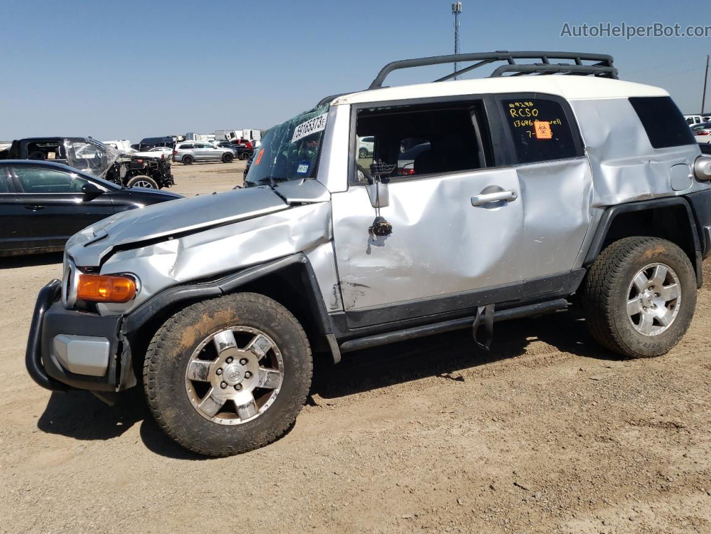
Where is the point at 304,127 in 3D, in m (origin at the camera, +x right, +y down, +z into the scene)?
(-0.32, -0.89, 3.75)

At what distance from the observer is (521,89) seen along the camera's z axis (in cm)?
391

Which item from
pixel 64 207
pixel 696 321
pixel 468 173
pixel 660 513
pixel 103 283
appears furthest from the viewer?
pixel 64 207

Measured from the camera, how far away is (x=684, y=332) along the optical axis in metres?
4.26

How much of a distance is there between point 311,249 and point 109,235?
45.7 inches

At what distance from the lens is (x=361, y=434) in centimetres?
339

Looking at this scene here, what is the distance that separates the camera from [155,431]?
3579mm

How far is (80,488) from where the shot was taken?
3035mm

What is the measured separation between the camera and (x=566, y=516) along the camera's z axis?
2.55 m

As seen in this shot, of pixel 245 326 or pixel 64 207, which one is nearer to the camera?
pixel 245 326

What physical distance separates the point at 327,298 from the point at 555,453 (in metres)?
1.50

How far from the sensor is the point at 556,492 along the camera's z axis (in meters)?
2.72

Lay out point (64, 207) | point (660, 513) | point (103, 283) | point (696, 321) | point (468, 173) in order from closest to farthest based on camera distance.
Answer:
point (660, 513), point (103, 283), point (468, 173), point (696, 321), point (64, 207)

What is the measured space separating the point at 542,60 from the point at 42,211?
7214mm

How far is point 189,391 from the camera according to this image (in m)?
3.07

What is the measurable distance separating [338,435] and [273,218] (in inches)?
51.8

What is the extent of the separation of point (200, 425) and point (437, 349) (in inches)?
83.8

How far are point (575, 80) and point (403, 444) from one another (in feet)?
9.27

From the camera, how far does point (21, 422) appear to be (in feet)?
12.5

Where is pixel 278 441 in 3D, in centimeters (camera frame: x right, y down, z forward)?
(-45, 101, 337)

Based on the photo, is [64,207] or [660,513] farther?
[64,207]

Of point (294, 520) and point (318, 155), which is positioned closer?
point (294, 520)

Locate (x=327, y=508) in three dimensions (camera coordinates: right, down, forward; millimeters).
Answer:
(-132, 1145, 2744)
